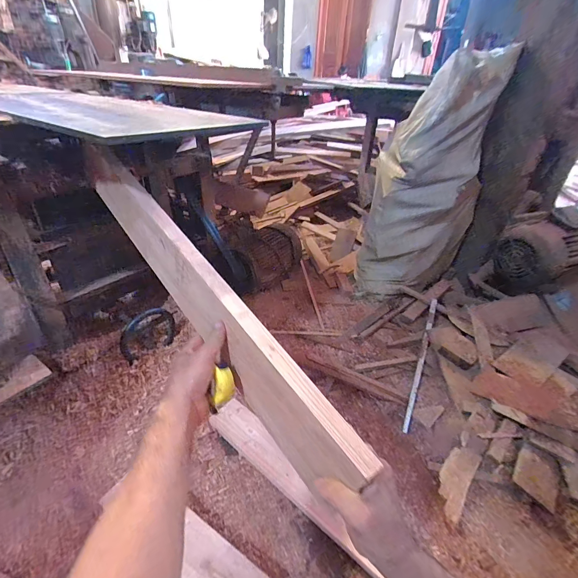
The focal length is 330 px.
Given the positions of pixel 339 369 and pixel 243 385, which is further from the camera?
pixel 339 369

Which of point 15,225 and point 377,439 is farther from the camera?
point 377,439

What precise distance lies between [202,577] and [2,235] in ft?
2.870

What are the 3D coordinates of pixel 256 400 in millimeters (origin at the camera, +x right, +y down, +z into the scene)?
(-44, 151, 444)

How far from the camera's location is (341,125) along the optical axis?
248.3 centimetres

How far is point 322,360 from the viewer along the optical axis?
3.767ft

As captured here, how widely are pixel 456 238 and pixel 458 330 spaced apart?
0.381 m

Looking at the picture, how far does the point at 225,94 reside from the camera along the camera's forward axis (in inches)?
44.80

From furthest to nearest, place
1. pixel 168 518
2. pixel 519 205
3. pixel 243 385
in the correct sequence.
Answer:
pixel 519 205
pixel 243 385
pixel 168 518

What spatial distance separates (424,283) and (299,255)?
1.727 feet

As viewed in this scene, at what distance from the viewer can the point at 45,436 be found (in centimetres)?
90.4

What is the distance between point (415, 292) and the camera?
1.299 m

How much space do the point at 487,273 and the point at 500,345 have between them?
43.2cm

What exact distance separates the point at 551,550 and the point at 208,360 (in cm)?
92.4

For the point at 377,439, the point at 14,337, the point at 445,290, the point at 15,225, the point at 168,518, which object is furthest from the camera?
the point at 445,290

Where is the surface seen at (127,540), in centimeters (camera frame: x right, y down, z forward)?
(-13.3, 20.7, 27.0)

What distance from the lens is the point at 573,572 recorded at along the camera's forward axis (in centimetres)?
72.1

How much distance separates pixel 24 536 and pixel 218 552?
445mm

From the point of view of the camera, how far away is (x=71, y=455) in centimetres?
87.2

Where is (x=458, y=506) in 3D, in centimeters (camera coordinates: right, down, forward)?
(41.5, 53.3, 80.2)

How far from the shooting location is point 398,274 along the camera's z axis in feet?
4.324

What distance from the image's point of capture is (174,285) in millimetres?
561

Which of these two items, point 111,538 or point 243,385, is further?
point 243,385
